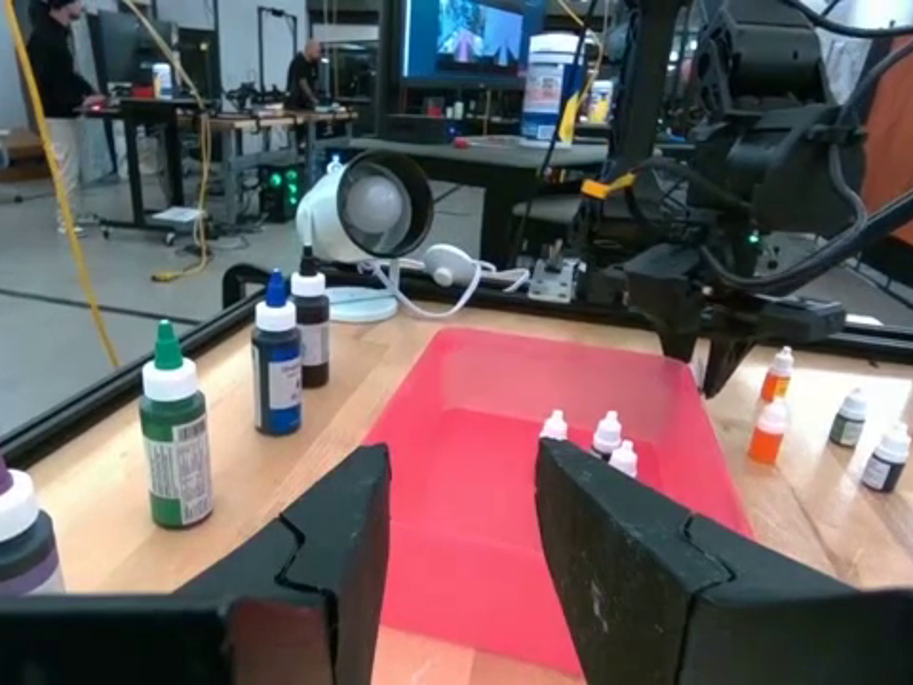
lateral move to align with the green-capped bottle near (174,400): Left by 12.9 centimeters
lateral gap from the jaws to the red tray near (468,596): Right by 1.8 centimeters
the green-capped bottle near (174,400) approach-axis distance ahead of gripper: 19.4 centimeters
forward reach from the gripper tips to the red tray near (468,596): 11.2 centimeters
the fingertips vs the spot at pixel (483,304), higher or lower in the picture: Lower
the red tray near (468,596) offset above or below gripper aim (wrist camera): Down by 13.1 centimeters
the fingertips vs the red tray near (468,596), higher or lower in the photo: Higher
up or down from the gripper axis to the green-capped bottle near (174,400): Down
